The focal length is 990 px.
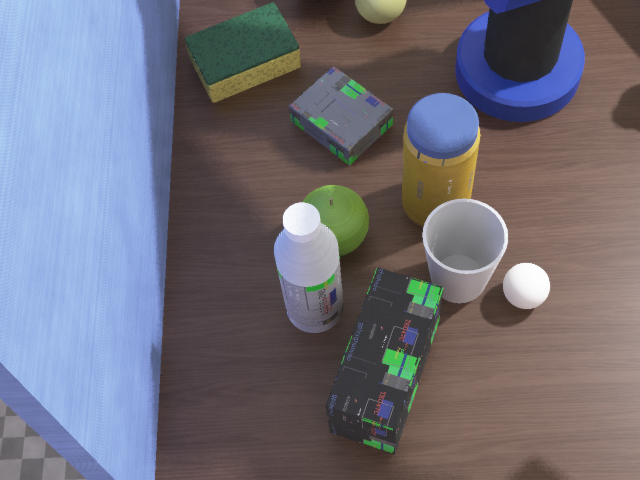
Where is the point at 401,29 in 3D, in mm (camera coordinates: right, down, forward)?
(90, -232, 1096)

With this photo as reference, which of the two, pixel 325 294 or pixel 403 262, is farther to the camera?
pixel 403 262

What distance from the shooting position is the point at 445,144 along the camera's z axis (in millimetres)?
854

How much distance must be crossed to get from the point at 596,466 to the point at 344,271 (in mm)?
291

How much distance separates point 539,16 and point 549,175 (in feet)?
0.540

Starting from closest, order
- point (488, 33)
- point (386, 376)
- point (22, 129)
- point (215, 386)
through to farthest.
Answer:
point (22, 129), point (386, 376), point (215, 386), point (488, 33)

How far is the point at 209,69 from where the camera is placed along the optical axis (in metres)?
1.038

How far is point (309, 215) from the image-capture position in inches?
31.27

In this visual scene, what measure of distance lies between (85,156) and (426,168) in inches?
12.30

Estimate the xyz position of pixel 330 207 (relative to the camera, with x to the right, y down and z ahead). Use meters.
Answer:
(0.010, -0.030, 0.923)

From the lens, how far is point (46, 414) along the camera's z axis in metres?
0.601

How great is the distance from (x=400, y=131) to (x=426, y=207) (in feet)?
0.420

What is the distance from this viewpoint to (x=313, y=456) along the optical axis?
0.881m

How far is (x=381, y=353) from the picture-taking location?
2.755 ft

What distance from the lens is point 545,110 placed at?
101.3 centimetres

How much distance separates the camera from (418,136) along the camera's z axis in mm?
859

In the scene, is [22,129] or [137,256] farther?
[137,256]
